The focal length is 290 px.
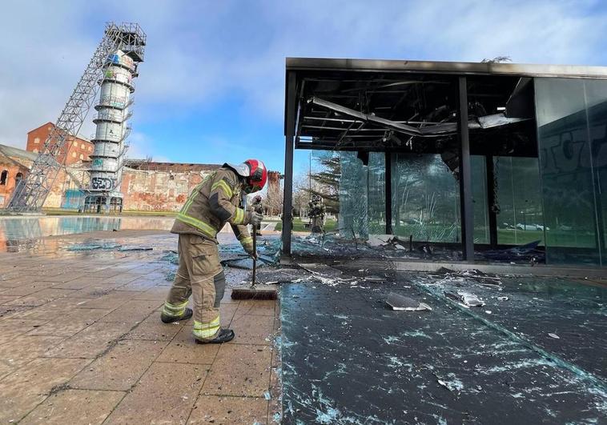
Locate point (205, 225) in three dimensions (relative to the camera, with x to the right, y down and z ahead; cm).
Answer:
(-86, 11, 250)

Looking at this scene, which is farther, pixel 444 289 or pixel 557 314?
pixel 444 289

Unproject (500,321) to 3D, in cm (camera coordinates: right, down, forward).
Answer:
(209, 116, 303)

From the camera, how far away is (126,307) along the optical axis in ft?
10.2

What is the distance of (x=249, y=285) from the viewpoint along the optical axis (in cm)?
419

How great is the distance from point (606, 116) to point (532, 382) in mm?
6562

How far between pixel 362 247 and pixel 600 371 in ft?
22.7

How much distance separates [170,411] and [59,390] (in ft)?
2.34

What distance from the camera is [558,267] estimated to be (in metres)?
5.59

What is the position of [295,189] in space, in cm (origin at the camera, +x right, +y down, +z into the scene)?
(-79, -241, 2958)

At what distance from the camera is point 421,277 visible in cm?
521

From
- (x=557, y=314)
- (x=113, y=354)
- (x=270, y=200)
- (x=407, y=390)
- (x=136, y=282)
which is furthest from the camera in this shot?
(x=270, y=200)

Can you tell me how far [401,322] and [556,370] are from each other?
1.19 m

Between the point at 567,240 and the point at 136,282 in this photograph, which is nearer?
the point at 136,282

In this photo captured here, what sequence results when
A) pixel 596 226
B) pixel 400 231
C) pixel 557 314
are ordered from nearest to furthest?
pixel 557 314, pixel 596 226, pixel 400 231

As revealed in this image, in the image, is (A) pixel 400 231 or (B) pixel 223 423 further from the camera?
(A) pixel 400 231

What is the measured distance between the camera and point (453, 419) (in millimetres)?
1513

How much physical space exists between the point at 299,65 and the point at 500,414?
6110 millimetres

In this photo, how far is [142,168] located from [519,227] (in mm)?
57700

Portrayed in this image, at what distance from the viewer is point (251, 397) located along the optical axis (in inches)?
64.3

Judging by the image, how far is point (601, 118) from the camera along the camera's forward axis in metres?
5.62

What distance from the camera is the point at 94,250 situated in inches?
282

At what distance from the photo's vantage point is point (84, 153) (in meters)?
65.0
